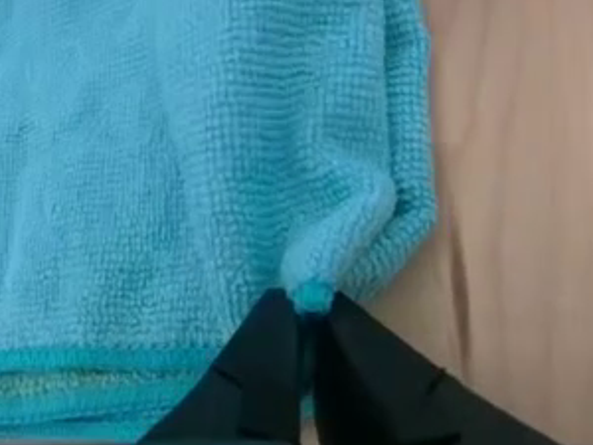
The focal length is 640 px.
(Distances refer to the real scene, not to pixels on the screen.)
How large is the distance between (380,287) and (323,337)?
0.031 meters

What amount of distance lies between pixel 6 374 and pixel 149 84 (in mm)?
74

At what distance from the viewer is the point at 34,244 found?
0.148 m

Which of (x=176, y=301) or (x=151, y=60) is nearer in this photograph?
(x=176, y=301)

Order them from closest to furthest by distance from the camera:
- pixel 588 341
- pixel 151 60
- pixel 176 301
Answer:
1. pixel 588 341
2. pixel 176 301
3. pixel 151 60

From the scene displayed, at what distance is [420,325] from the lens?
117 millimetres

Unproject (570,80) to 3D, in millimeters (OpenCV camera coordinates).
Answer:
(49, -26, 119)

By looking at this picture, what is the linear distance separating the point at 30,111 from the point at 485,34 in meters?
0.114

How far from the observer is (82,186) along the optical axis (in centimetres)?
14.8

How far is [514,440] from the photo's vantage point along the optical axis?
62 mm

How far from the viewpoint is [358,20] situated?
0.126 meters

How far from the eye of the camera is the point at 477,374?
11.1cm

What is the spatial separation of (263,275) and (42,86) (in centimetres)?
9.2

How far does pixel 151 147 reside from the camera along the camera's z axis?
0.143m

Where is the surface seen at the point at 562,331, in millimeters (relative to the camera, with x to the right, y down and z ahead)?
(43, 18, 107)

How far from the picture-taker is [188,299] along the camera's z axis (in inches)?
4.99

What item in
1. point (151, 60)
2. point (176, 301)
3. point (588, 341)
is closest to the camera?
point (588, 341)

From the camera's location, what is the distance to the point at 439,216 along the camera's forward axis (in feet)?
0.398

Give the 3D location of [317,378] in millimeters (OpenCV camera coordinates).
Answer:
(3, 22, 92)

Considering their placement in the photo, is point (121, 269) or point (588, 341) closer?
point (588, 341)

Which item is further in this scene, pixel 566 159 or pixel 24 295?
pixel 24 295
